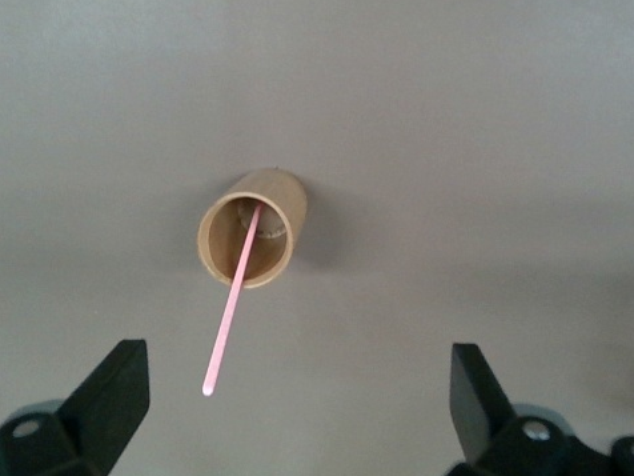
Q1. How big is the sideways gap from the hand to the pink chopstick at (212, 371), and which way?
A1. 75 millimetres to the left

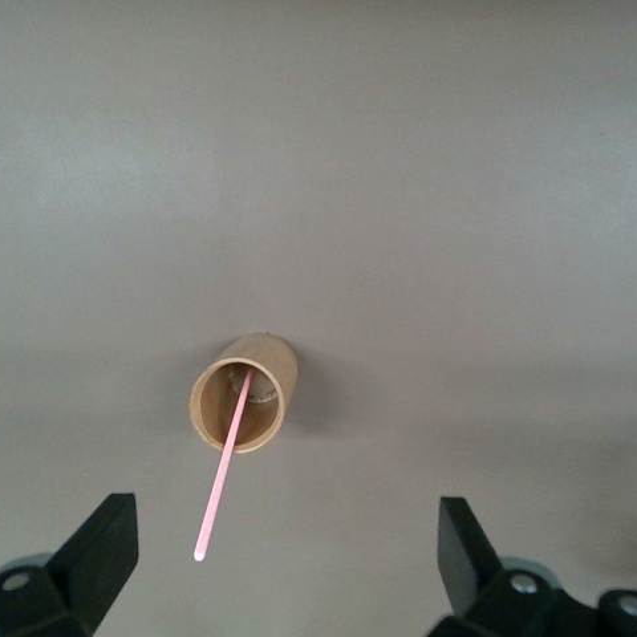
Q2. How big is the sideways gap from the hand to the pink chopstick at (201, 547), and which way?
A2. 73 millimetres to the left

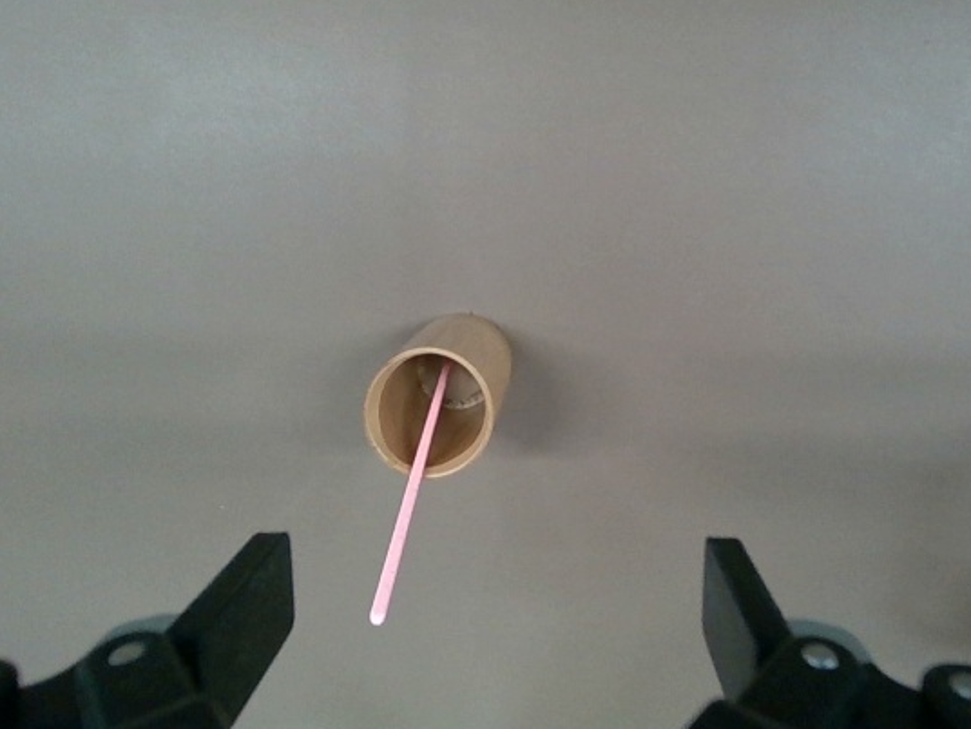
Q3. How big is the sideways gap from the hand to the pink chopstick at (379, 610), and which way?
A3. 73 millimetres to the left

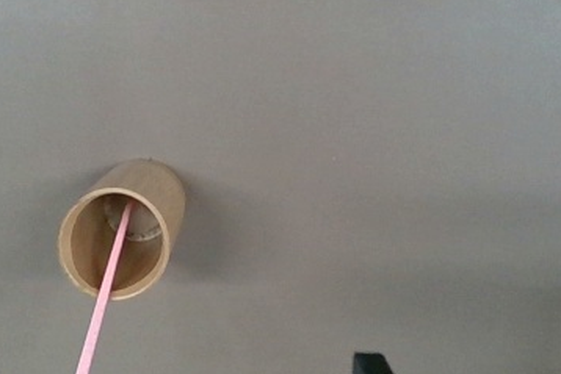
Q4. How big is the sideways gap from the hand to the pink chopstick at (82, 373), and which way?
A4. 71 millimetres to the left

